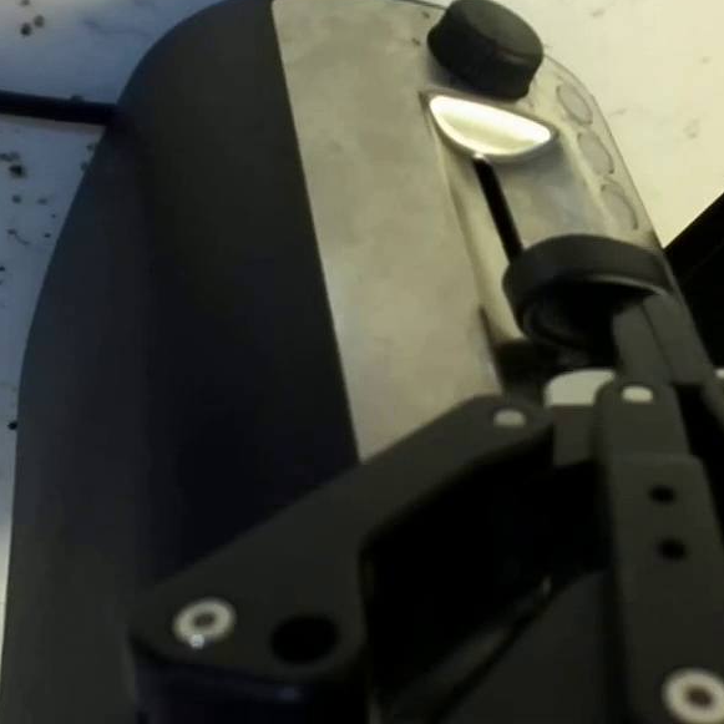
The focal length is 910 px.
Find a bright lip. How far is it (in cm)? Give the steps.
Position in the image: (492, 128)
Edges: (432, 117), (543, 149)
Size in the image = sqrt((543 - 432)^2 + (149 - 117)^2) = 116 px
Physical size ≈ 2.9 cm
Distance from the camera = focal length * physical size / size in the image = 910 * 2.9 / 116 = 22.8 cm
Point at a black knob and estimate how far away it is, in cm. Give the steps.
Position in the image: (486, 47)
Edges: (437, 21), (536, 74)
Size in the image = sqrt((536 - 437)^2 + (74 - 21)^2) = 112 px
Physical size ≈ 2.8 cm
Distance from the camera = focal length * physical size / size in the image = 910 * 2.8 / 112 = 22.8 cm
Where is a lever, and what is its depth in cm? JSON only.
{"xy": [586, 263], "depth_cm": 17.5}
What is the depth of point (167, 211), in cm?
19.7
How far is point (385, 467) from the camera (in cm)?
11.0
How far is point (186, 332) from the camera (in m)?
0.178
